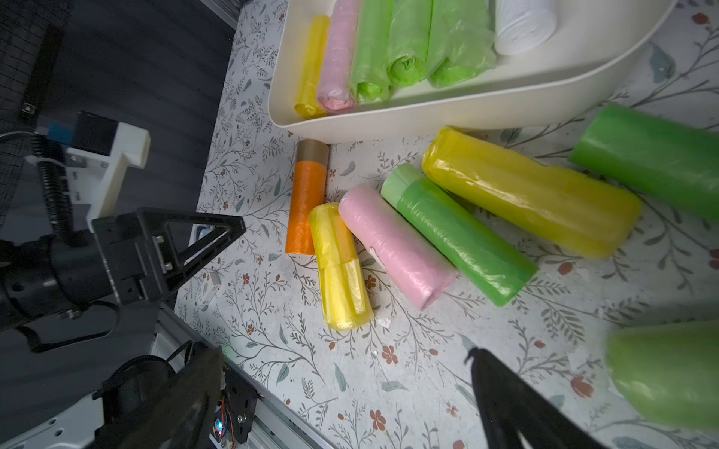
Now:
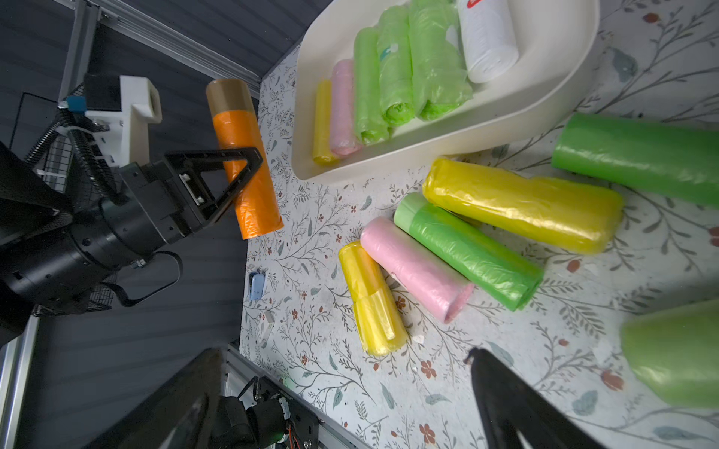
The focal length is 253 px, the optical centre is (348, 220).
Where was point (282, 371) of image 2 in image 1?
[223, 338]
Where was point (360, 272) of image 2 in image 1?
[333, 238]
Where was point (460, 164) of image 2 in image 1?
[469, 138]
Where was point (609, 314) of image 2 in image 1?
[592, 321]
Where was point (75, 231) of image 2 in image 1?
moved
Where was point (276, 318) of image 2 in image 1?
[223, 280]
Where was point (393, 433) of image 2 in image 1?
[340, 416]
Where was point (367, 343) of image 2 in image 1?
[331, 316]
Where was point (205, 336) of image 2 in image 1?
hidden
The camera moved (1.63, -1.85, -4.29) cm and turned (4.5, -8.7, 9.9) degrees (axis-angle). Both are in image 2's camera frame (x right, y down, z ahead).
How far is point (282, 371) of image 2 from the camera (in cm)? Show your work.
Same point in image 1: (223, 338)
Lens distortion: small, but non-square pixels can throw off triangulation
Depth ≈ 49.7 cm
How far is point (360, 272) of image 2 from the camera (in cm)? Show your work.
Same point in image 1: (333, 238)
Lens distortion: small
With the camera's turn undone = (333, 238) rotated by (-4.5, 8.7, -9.9) degrees = (376, 257)
Disparity in x = 376 − 360 = 16 px
Pixels from centre = 376 − 348 = 28 px
Depth = (focal length × move right − pixels from centre × move ahead) ÷ disparity = (253 × 1.63 − 28 × (-4.29)) ÷ 16 = (412.39 − (-120.12)) ÷ 16 = 532.51 ÷ 16 = 33.3 cm
